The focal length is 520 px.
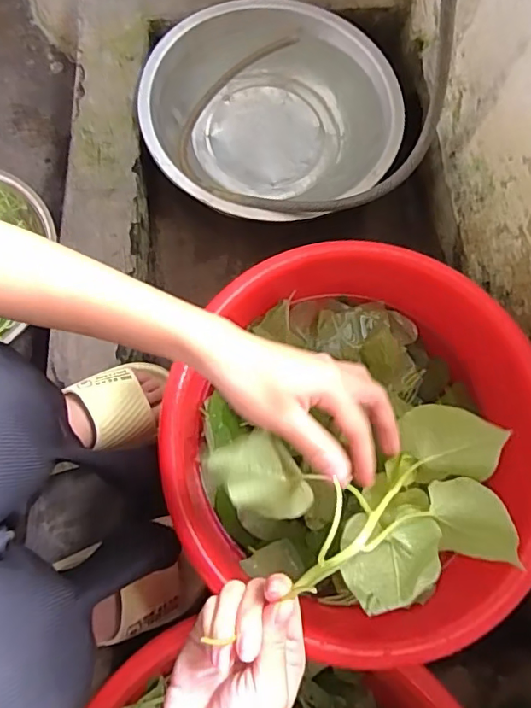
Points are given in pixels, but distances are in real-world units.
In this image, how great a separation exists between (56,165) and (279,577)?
2.785 ft

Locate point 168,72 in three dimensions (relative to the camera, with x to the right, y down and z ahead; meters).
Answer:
(-0.167, -0.486, 0.829)

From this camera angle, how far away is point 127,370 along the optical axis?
0.661 m

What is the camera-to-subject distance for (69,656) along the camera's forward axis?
268mm

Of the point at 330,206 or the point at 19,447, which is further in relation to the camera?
the point at 330,206

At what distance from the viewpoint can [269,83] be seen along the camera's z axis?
89.9cm

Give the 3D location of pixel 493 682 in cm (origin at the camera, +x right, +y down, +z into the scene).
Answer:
(25.2, 36.0, 63.9)

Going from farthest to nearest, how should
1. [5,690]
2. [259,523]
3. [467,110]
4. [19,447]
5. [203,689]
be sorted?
[467,110], [259,523], [203,689], [19,447], [5,690]

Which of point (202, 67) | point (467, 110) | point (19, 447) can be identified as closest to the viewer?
point (19, 447)

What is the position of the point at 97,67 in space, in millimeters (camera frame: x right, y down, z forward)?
(-287, -490, 815)

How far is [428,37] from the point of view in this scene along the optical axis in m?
0.832

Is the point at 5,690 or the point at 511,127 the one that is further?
the point at 511,127

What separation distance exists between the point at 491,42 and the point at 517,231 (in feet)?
0.849

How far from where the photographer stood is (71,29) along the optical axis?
3.109 ft

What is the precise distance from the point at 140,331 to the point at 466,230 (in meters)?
0.608

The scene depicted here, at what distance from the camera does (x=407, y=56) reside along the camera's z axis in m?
0.897

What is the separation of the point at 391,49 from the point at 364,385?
2.901 ft

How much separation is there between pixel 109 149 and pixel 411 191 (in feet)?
1.720

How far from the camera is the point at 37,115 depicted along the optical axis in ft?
2.975

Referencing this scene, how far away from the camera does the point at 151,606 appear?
0.588 metres

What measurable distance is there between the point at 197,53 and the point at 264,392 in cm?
77.1

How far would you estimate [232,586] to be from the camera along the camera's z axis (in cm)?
32.3

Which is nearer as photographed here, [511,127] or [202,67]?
[511,127]
